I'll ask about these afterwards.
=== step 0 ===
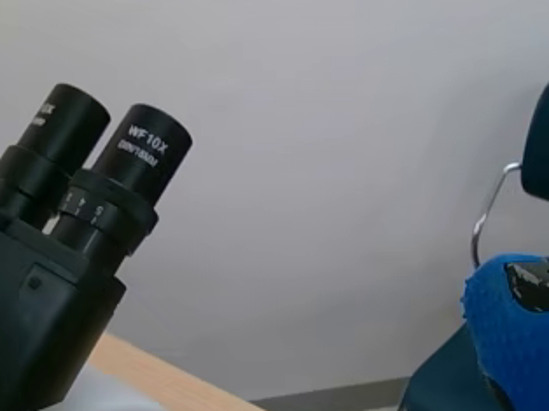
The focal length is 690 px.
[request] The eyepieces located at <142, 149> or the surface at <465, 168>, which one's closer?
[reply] the eyepieces located at <142, 149>
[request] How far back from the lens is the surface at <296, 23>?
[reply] 1044 millimeters
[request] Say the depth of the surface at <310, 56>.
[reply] 1077 millimeters
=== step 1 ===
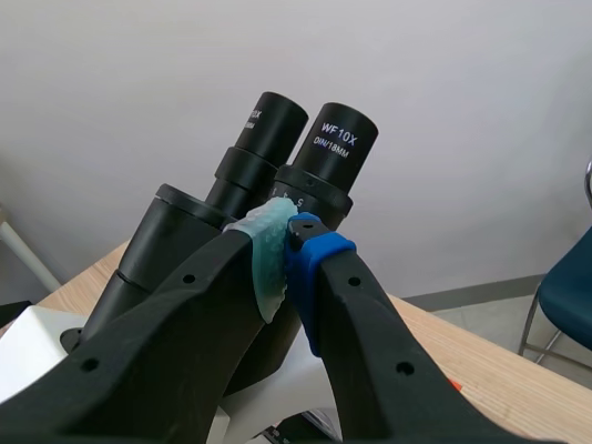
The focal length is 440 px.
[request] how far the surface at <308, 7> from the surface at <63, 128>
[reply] 668 millimeters
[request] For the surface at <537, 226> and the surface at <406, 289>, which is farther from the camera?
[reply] the surface at <406, 289>
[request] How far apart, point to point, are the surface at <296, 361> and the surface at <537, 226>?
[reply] 1184 millimeters
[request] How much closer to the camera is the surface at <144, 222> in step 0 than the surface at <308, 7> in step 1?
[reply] 617 millimeters
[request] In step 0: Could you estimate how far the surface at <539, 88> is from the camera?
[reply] 1158 millimeters
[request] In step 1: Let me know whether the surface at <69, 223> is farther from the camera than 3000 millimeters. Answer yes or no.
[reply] no
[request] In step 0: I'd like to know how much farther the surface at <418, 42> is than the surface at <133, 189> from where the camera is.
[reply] 840 millimeters
